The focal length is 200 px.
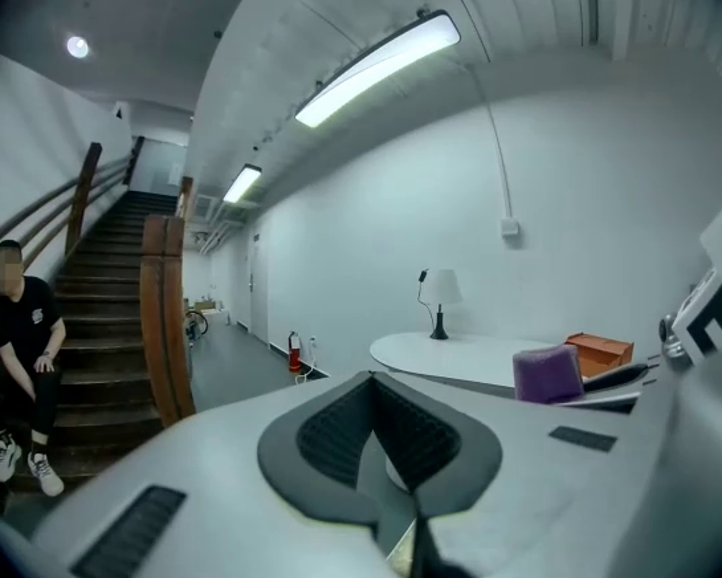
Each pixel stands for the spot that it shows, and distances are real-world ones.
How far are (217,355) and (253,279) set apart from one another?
1.495m

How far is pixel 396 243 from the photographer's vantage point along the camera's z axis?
1.366m

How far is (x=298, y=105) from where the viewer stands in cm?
136.5

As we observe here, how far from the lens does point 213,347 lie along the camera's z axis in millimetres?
2759

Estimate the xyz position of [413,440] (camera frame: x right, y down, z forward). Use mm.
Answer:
(21, 62, 70)

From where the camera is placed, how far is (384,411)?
0.092 meters

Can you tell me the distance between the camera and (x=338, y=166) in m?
1.800

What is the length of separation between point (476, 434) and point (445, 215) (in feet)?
4.167

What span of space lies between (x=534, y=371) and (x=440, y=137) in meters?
1.508

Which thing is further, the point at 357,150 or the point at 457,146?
the point at 357,150

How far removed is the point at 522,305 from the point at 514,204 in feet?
1.753

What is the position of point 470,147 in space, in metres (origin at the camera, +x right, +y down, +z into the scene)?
(0.671, -0.864, 0.964)

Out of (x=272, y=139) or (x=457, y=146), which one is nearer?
(x=457, y=146)

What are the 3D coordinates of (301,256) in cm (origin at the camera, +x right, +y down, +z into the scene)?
(-68.9, -36.9, 225.1)

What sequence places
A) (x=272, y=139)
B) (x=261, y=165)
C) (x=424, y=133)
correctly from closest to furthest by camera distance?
1. (x=424, y=133)
2. (x=272, y=139)
3. (x=261, y=165)

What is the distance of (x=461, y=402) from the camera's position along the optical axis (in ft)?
0.221

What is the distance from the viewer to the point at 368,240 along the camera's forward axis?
1542mm

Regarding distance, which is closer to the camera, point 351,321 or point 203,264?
point 351,321

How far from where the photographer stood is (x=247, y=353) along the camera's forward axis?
269.7 centimetres

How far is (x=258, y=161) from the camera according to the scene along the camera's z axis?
2.226 metres

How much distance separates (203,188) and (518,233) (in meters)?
4.115

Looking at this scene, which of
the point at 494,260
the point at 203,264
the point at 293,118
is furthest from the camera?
the point at 203,264

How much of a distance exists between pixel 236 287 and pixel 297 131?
3771 mm
